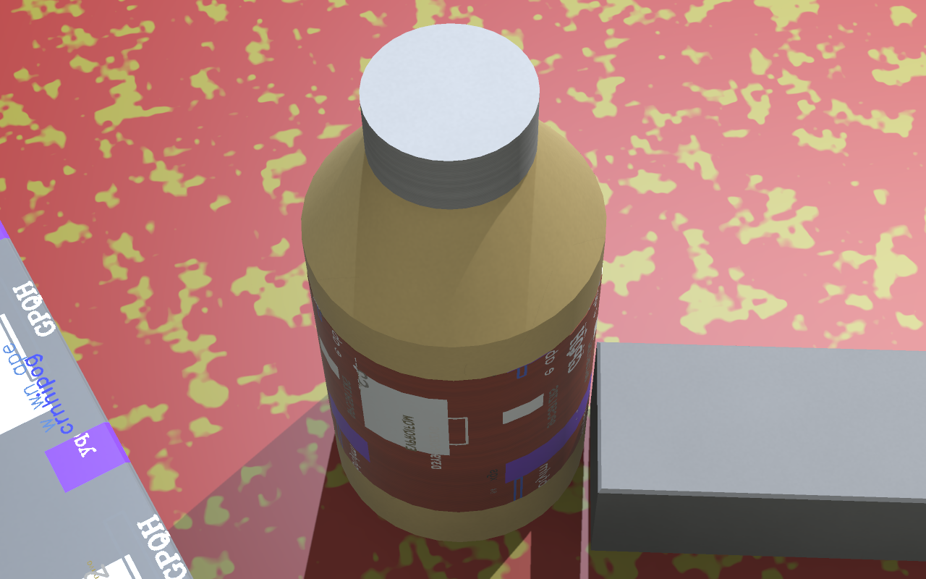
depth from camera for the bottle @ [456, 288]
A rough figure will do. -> Roughly 271 millimeters from the viewpoint.
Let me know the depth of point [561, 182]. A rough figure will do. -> That's 278 millimeters.
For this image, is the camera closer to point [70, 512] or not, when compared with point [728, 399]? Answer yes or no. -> yes
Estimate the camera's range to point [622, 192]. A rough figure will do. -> I'd say 394 millimeters.
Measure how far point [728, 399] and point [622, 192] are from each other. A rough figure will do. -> About 83 millimeters apart.
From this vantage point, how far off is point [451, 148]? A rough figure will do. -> Somewhere near 254 millimeters.
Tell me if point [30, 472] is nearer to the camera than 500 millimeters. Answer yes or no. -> yes
